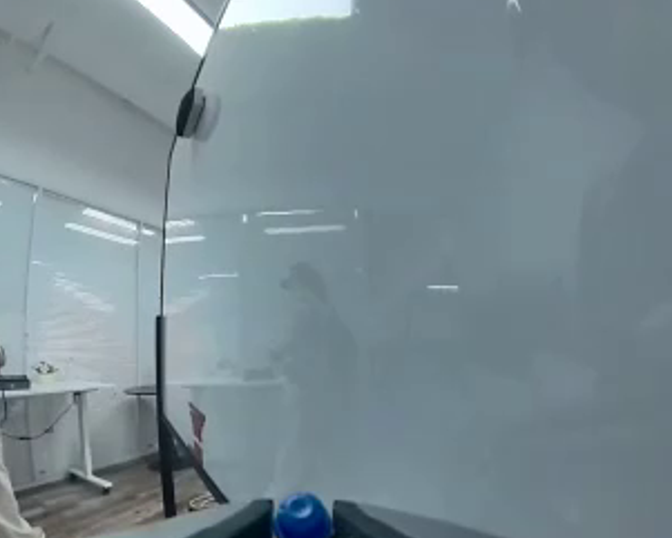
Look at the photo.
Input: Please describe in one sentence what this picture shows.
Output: A gripper holds a rounded blue object in front of a large, glossy, pale panel that faintly reflects a person, with a white table and glass partitions visible to the left.
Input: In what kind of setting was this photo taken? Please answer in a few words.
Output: An indoor office-like room
Input: How far off is the point @ (85,391) from the blue cap @ (304,527)? A rough figure will do. Say it as you would aloud.
Output: Two hundred seventy-two centimetres
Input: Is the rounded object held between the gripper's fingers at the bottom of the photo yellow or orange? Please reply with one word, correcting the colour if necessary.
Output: Blue
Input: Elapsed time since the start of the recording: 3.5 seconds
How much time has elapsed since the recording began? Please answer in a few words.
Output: 3.5 seconds
